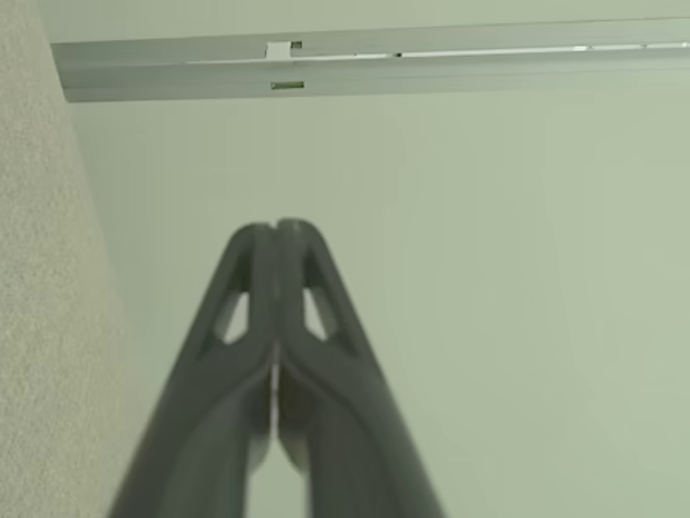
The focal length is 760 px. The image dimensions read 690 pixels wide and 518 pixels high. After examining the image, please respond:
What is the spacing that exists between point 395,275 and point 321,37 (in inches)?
11.92

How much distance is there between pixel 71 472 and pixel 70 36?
0.48 metres

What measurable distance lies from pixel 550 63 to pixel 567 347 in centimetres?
37.9

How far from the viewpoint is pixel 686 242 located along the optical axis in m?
0.86

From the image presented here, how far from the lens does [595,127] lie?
78.1 centimetres

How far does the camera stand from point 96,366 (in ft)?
1.52

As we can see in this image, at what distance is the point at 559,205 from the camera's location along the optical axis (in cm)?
83.9

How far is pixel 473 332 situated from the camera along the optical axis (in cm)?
94.9

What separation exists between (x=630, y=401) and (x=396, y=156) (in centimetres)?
46.7

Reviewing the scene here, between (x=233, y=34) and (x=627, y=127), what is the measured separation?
40.3 centimetres

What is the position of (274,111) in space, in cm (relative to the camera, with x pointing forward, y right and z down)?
(78.1, -7.4, -15.5)

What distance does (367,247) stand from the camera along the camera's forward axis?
88.4 centimetres

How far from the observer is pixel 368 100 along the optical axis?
77.0 centimetres

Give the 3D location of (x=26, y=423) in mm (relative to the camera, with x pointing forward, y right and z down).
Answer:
(342, -149, 78)

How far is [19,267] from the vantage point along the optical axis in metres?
0.33

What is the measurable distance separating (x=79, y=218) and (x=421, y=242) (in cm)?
50.0

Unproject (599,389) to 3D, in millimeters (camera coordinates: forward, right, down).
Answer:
(1002, 316, 162)

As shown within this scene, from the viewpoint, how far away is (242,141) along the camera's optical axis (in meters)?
0.81
